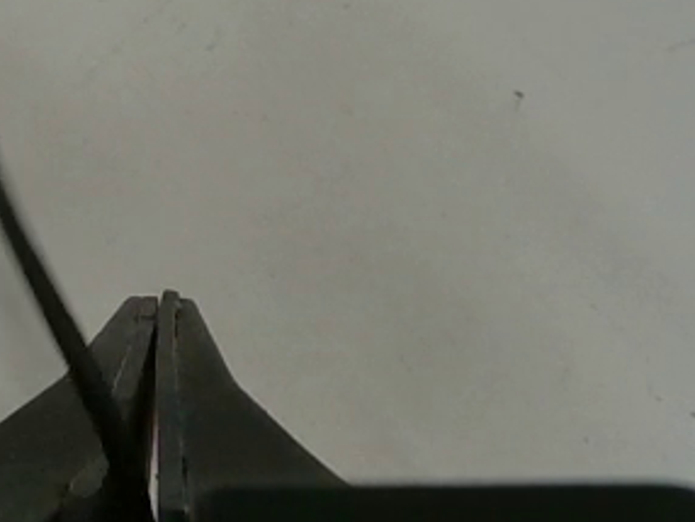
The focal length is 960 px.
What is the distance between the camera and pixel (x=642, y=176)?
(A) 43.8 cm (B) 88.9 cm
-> A
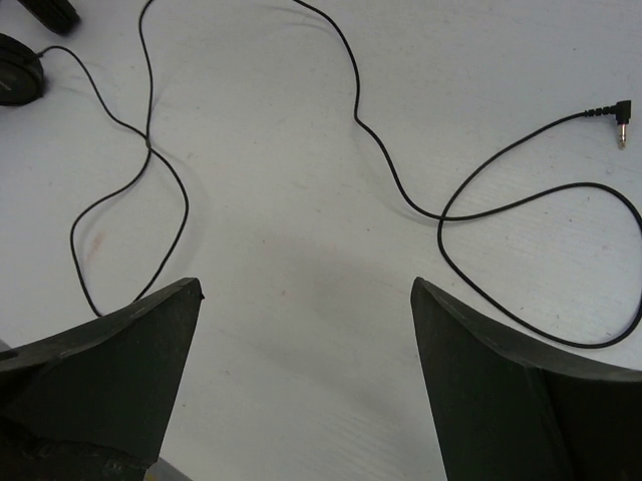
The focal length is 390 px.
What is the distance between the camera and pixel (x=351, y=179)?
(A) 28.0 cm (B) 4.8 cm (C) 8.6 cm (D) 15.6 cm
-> A
